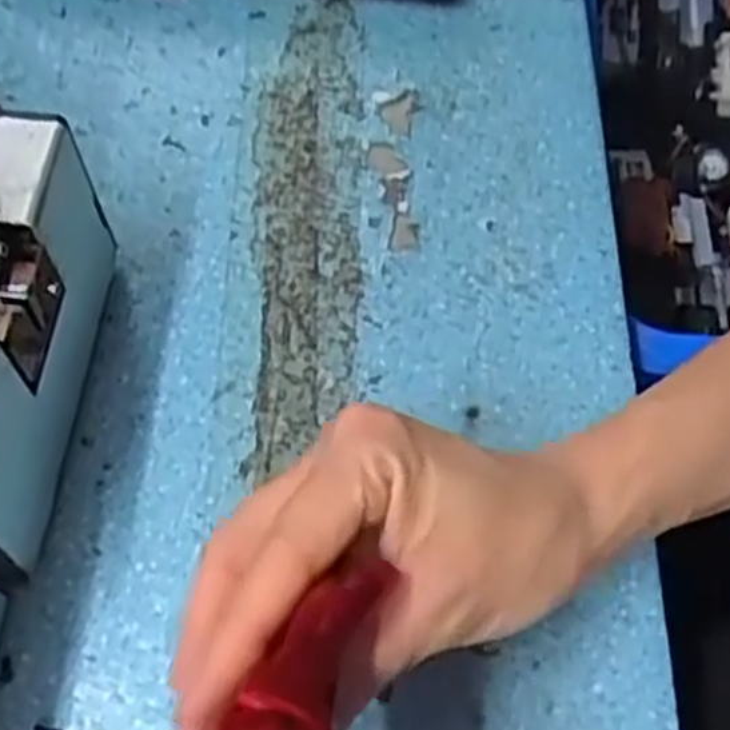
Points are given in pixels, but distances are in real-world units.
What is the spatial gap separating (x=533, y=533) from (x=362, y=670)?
5.8cm

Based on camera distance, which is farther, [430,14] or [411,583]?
[430,14]

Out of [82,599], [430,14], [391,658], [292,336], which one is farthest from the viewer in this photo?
[430,14]

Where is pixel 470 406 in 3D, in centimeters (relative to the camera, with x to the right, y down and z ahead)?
(3.6, 1.4, 36.1)

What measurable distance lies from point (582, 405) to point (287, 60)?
18.6cm

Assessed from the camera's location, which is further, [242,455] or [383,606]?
[242,455]

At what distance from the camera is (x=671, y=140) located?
585 mm

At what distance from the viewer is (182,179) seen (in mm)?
406

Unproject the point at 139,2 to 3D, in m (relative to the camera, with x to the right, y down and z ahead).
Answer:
(-0.095, -0.153, 0.446)

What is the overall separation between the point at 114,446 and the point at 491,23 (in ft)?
0.755

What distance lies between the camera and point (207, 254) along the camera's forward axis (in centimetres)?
39.2

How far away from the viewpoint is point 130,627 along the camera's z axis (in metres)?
0.332

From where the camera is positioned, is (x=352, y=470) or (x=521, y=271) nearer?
(x=352, y=470)

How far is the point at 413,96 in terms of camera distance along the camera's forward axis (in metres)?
0.417

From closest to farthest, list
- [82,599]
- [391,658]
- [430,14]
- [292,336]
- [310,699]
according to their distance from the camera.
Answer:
[310,699]
[391,658]
[82,599]
[292,336]
[430,14]

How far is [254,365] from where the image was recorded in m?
0.372

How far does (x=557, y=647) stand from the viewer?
326 mm

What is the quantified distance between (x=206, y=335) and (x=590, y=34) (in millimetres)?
205

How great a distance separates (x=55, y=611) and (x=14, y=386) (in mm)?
77

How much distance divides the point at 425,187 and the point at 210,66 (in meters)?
0.106

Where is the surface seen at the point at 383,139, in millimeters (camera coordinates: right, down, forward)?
(7, -87, 411)

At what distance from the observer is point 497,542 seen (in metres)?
0.272

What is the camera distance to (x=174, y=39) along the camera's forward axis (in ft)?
1.441
